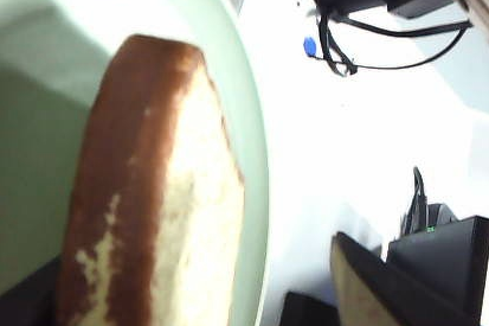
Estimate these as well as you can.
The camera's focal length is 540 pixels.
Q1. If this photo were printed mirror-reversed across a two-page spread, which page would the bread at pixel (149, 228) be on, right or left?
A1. right

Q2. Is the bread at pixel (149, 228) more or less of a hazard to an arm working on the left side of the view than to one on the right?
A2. more

